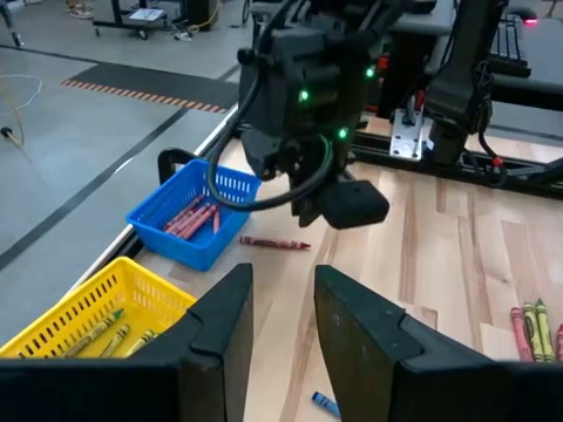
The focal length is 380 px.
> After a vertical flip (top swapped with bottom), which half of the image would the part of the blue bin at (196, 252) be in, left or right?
left
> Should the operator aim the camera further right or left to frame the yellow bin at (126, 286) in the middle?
left
